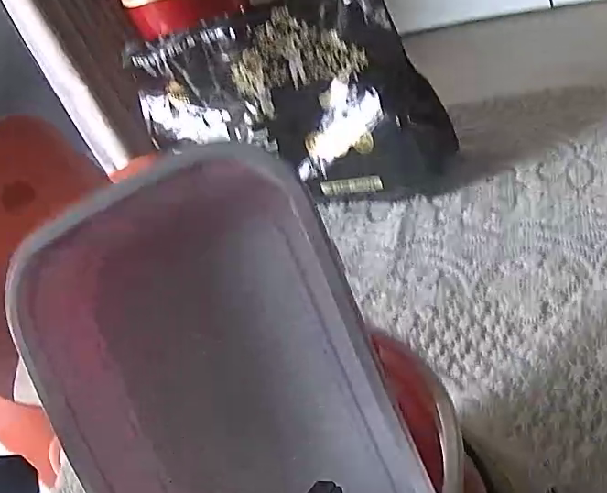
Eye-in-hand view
farther one between the spot at pixel (22, 168) and the spot at pixel (38, 24): the spot at pixel (38, 24)
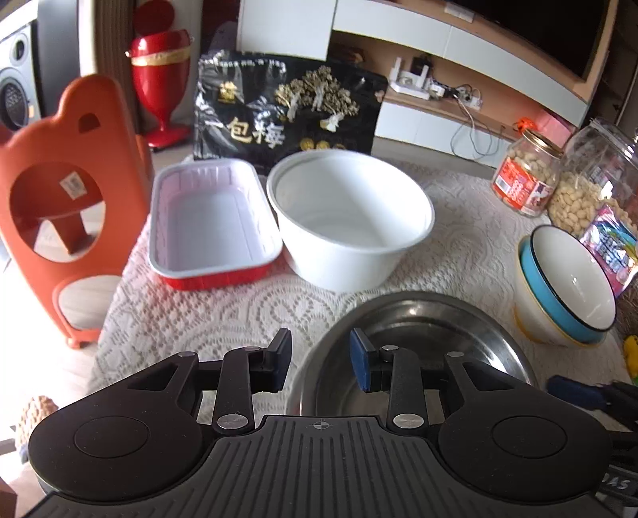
farther one between the spot at pixel (141, 167) and the spot at pixel (247, 38): the spot at pixel (247, 38)
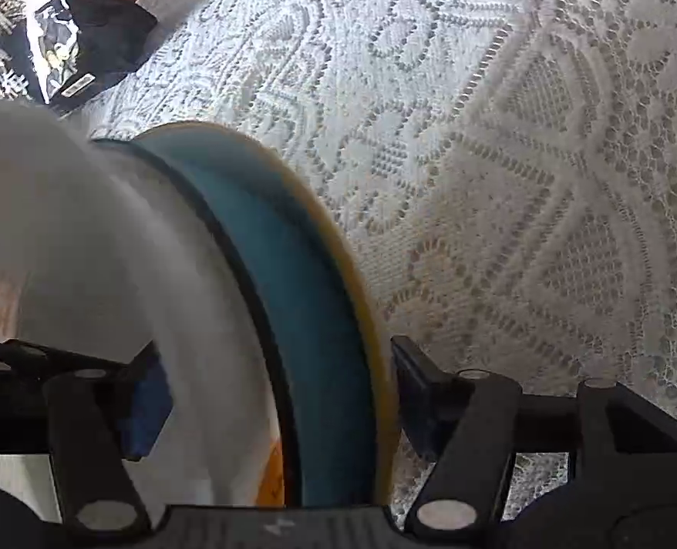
farther one between the spot at pixel (257, 18) and the spot at pixel (308, 143): the spot at pixel (257, 18)
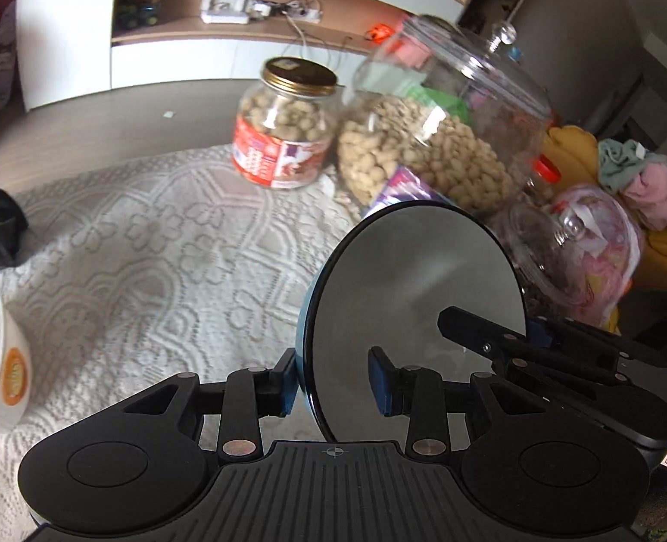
farther one between the spot at pixel (75, 250) and the spot at pixel (484, 170): the spot at pixel (484, 170)
